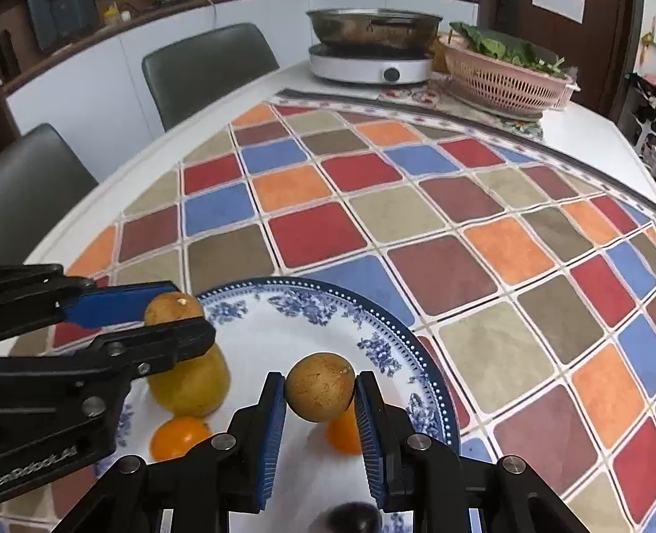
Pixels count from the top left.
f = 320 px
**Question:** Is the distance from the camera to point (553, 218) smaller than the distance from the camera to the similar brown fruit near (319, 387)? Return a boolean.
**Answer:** False

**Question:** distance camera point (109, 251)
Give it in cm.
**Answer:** 28 centimetres.

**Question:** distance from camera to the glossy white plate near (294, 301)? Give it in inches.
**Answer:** 8 inches.

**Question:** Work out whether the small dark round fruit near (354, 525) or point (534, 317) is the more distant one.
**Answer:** Point (534, 317).

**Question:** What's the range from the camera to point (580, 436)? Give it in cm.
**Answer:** 14 centimetres.

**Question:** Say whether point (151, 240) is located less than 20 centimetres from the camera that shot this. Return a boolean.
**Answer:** False

